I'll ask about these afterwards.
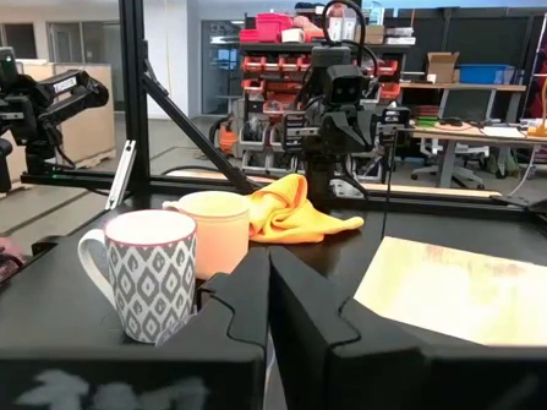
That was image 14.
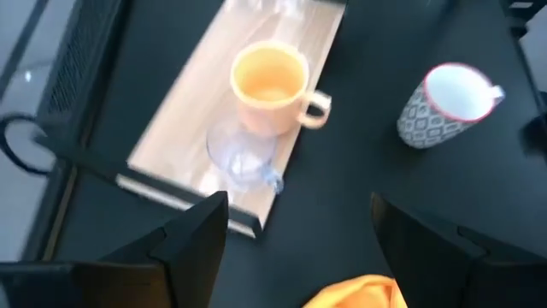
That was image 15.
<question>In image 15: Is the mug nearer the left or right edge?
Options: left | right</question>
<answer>right</answer>
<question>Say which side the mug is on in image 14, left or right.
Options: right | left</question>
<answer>left</answer>
